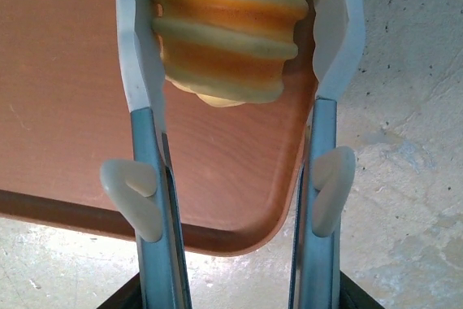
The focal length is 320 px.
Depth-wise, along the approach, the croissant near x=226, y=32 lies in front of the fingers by 5.3 centimeters.
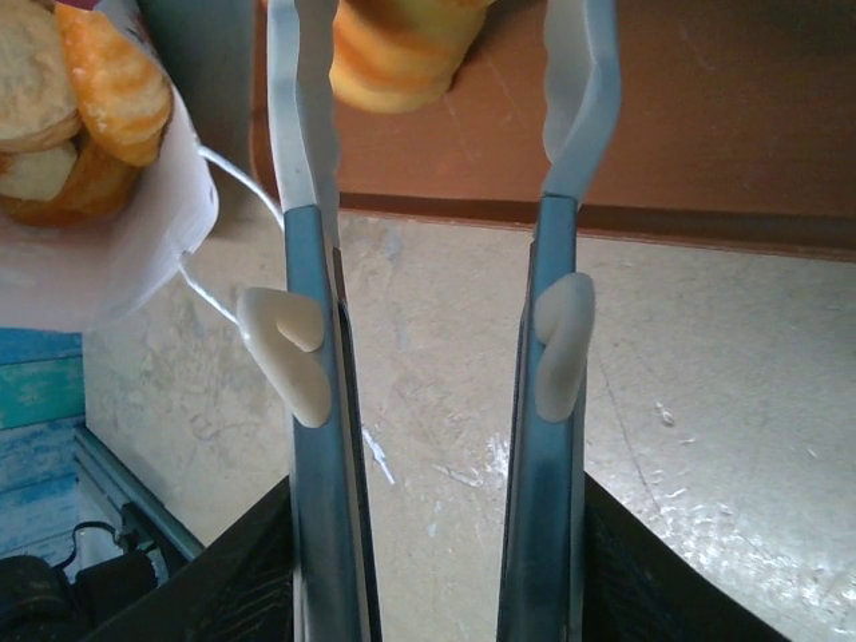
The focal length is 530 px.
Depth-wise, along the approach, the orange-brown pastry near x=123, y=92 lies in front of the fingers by 25.7 centimeters.
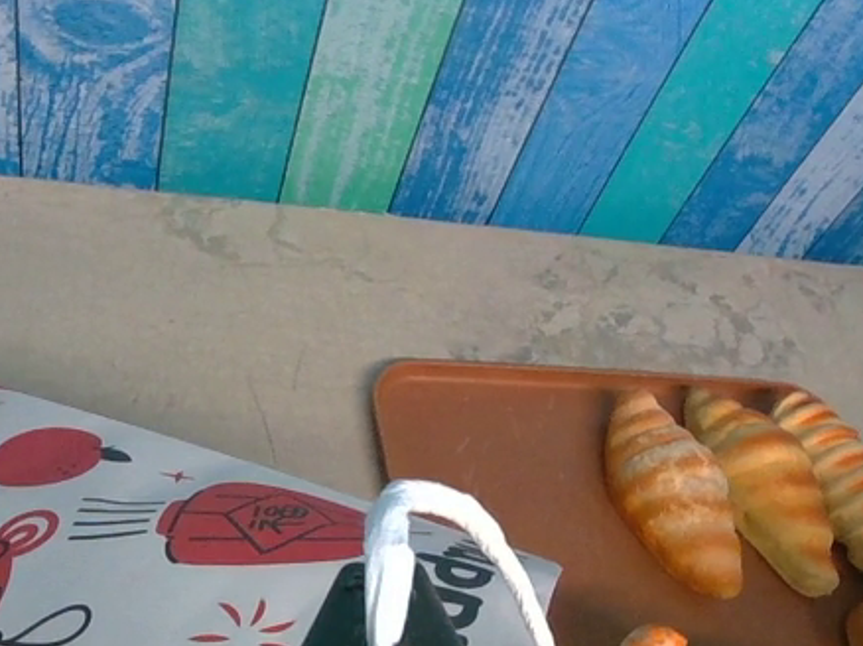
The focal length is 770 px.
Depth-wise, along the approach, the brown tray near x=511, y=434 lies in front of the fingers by 34.5 centimeters.
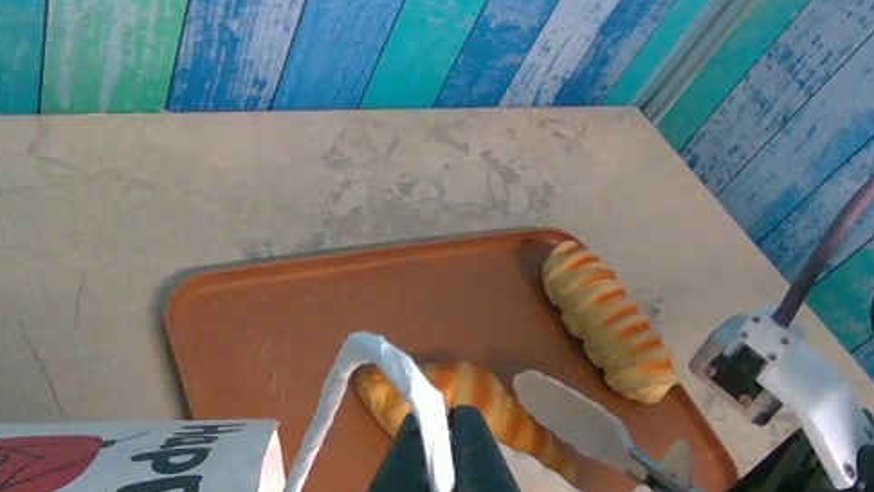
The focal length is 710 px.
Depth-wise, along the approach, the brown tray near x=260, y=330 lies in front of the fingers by 29.6 centimeters.
